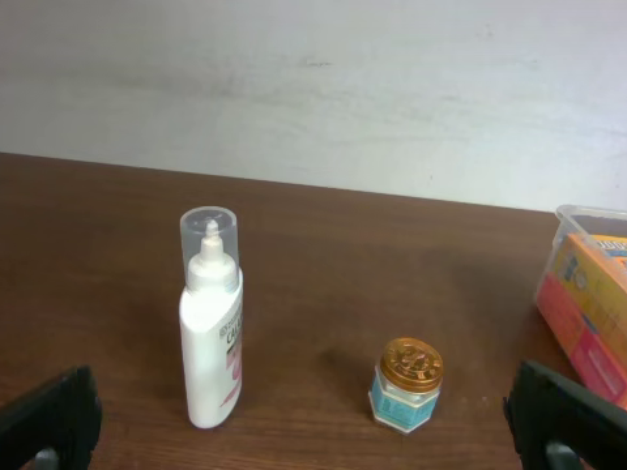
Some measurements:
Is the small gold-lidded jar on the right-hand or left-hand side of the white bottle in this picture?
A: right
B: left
A
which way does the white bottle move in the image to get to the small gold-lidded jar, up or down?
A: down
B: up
A
